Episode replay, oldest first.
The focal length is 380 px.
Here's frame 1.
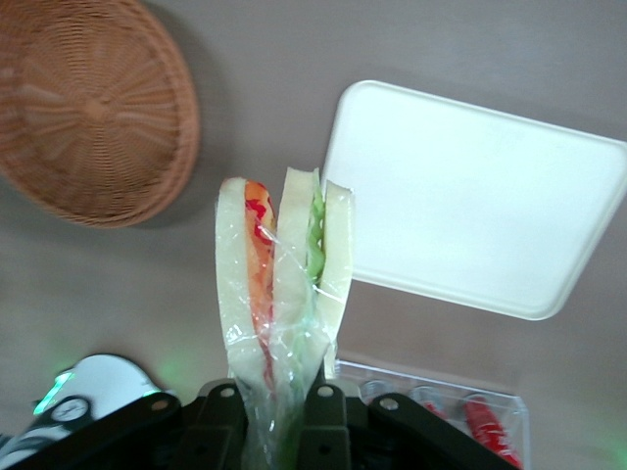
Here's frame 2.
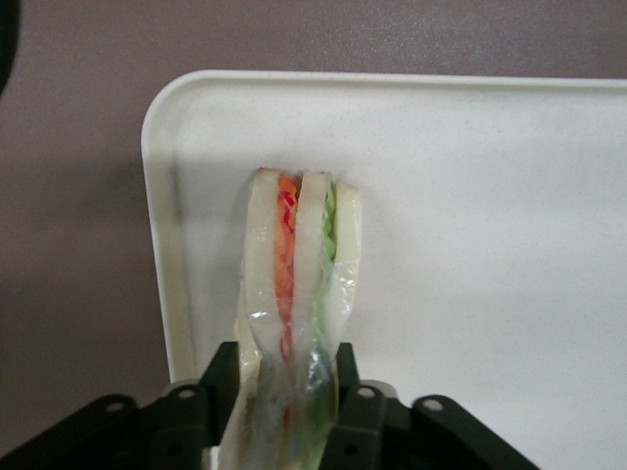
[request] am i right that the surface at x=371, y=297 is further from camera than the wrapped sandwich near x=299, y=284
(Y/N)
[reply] Y
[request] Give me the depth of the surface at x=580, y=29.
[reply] 168 mm
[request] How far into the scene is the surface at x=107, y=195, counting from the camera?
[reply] 191 mm
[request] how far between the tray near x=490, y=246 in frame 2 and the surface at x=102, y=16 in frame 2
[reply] 213 mm
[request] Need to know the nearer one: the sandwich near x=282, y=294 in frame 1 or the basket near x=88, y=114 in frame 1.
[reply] the sandwich
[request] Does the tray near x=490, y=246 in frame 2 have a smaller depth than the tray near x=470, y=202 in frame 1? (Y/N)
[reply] Y
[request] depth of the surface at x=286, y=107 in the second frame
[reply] 176 mm
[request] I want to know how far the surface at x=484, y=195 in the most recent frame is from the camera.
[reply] 189 mm
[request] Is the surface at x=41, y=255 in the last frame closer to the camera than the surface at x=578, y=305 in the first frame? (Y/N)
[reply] Y
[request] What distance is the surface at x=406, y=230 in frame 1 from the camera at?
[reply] 528 mm
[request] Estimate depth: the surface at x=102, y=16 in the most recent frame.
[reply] 166 mm
